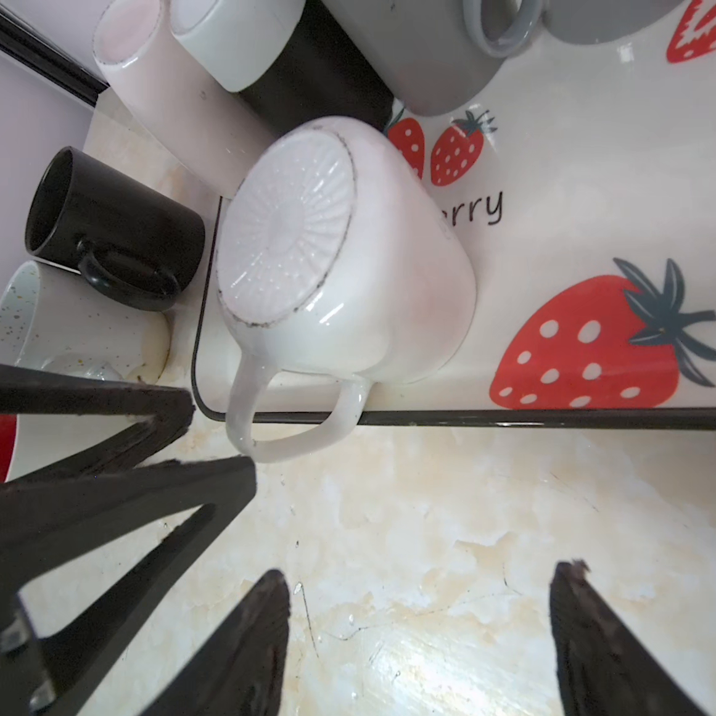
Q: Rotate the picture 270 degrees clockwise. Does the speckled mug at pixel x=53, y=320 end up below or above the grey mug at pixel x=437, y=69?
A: Below
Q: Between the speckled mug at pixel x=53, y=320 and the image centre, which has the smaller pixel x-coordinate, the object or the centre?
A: The object
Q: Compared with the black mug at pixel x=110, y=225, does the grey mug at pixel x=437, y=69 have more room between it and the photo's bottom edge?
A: Yes
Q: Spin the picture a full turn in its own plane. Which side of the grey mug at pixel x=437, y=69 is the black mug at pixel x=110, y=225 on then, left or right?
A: Left
